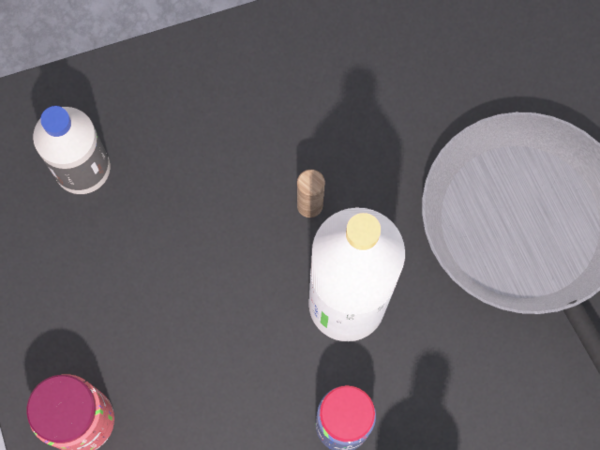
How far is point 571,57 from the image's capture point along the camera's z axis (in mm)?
1345

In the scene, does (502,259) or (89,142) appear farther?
(502,259)

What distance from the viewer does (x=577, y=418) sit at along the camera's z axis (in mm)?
1222

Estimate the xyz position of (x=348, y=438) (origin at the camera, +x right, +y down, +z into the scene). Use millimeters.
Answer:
(49, 214, 1098)

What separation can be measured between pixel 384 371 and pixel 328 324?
0.329 feet

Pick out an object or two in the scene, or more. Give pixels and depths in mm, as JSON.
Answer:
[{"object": "bottle", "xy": [353, 272], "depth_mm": 997}, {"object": "jar", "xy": [69, 413], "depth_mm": 1103}]

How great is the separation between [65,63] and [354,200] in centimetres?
39.4

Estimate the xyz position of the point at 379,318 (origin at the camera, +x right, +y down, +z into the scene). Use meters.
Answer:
(0.086, 0.101, 1.182)

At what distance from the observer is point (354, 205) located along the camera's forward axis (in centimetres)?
129.0

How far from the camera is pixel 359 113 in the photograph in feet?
4.339

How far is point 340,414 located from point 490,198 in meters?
0.343

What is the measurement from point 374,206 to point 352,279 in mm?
297

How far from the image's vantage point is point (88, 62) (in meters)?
1.339

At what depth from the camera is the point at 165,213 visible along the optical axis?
1.286 metres

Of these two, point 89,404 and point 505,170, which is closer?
point 89,404

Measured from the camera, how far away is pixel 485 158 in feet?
4.275

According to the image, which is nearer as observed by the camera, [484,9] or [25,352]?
[25,352]

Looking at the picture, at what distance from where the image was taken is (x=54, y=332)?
1.246 metres
